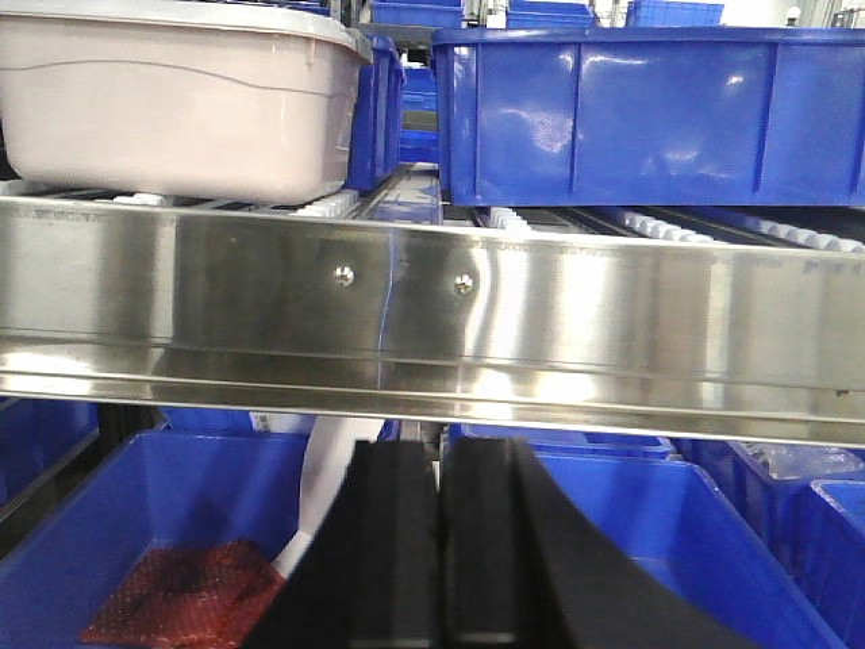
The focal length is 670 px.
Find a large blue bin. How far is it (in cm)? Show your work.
Pixel: (649, 114)
Opposite edges: (648, 29), (648, 204)
Size in the image = 204 - 29 = 175 px
Real size ≈ 16.7 cm
Depth = focal length · real size / size in the image = 670 · 16.7 / 175 = 63.9 cm
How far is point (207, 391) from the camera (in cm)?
34.5
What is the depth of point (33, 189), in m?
0.564
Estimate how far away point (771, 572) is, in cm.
70.2
